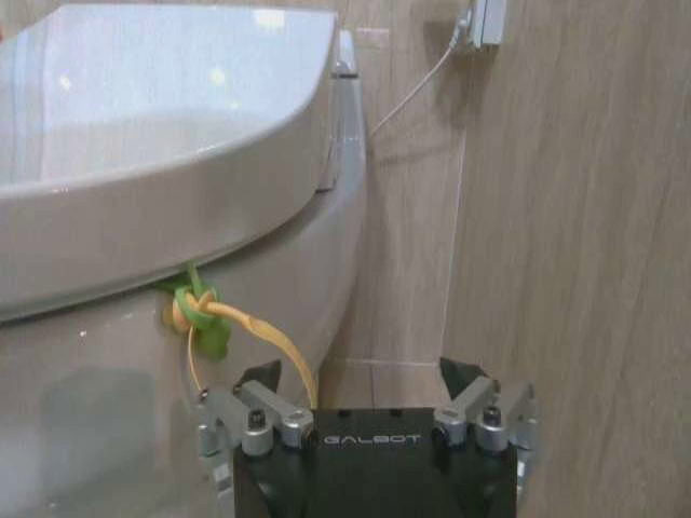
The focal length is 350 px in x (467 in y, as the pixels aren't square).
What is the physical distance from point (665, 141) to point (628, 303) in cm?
10.0

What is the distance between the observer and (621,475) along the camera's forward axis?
285 mm

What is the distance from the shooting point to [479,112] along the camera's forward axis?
674 millimetres

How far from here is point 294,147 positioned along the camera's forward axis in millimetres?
266

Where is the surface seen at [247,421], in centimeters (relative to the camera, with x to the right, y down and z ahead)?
(-3.6, 4.2, 12.1)

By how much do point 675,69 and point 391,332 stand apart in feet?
1.98

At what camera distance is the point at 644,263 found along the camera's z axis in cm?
27.7

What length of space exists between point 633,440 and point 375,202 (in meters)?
0.57

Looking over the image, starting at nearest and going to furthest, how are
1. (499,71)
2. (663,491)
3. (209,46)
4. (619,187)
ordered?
1. (663,491)
2. (619,187)
3. (209,46)
4. (499,71)

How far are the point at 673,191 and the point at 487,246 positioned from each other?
339mm

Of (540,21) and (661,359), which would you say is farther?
(540,21)

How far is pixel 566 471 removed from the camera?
354 mm

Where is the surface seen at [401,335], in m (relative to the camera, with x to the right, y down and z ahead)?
(0.119, 0.124, 0.789)

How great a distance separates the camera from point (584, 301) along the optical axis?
0.34 meters

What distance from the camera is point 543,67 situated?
17.78 inches

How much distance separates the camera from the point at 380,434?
0.12 meters

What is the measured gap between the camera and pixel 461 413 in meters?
0.13

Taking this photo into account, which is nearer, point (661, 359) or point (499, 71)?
point (661, 359)

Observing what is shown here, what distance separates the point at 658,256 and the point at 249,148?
0.31 meters

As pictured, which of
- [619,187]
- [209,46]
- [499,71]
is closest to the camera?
[619,187]

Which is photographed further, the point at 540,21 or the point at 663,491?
the point at 540,21

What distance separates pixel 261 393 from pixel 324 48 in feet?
1.16

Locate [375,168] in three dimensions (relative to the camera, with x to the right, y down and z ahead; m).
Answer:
(0.059, -0.157, 0.774)
